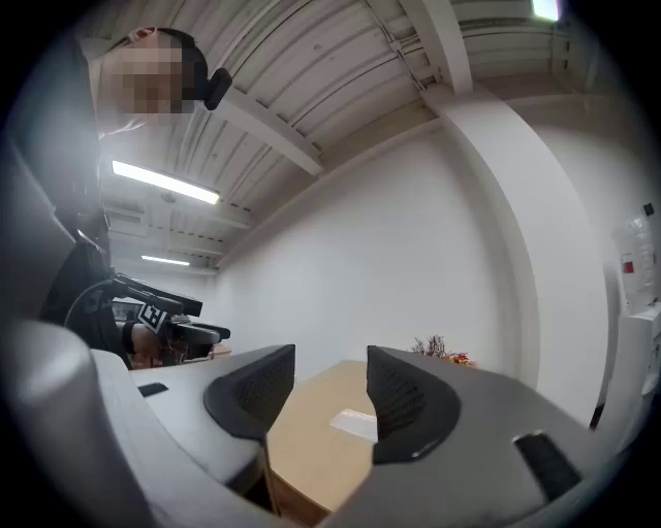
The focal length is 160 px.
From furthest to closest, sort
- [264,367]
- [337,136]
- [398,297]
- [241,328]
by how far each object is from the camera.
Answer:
[241,328] > [337,136] > [398,297] > [264,367]

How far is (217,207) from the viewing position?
7.222 feet

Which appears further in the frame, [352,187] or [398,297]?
[352,187]

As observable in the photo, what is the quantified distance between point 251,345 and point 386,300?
239.0 cm

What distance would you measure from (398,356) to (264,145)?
2.271m

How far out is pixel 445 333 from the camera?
0.860 m

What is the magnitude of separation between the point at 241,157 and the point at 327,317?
223.2 cm

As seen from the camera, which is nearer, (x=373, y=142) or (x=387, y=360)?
(x=387, y=360)

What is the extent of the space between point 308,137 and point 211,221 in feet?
9.045

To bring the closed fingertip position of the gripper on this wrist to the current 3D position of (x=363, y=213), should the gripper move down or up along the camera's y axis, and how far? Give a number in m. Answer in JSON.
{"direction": "up", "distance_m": 0.533}

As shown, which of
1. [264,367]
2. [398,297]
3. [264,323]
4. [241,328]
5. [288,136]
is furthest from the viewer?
[241,328]

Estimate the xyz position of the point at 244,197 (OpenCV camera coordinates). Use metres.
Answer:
(-1.493, -1.149, 2.354)

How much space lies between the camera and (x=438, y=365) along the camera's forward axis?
0.203ft

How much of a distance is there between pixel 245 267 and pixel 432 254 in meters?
3.036

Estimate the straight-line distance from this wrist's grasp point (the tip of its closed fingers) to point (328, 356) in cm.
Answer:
153.1

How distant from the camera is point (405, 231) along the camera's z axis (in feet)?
3.814

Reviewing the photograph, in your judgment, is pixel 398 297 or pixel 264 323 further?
pixel 264 323

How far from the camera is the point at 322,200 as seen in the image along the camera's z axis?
1.804m

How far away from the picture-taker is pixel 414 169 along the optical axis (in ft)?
3.835

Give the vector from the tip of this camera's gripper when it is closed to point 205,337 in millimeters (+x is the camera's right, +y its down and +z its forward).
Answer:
(-242, 93, 134)

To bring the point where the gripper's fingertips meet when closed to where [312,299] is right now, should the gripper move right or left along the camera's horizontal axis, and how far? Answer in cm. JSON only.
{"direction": "left", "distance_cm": 19.5}

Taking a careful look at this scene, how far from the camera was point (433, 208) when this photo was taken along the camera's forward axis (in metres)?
1.046

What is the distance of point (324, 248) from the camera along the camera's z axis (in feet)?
5.425

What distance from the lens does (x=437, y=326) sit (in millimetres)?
902

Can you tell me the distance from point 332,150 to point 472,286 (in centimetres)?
200.5

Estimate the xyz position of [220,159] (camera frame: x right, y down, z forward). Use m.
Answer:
(-1.453, -1.381, 1.559)

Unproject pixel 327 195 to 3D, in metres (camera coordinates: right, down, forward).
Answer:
(-0.039, -0.823, 1.766)
